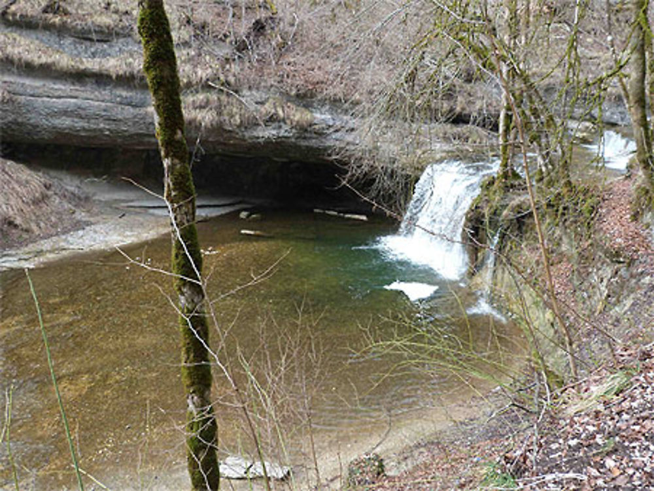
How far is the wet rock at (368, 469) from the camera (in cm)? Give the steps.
Edge pixels: (347, 469), (385, 469)
Real size ≈ 30.9 cm
Size in the image = 385 - 347 = 38 px
Focal length ≈ 490 px
Depth = focal length · real size / size in the image = 490 · 30.9 / 38 = 398.4 cm
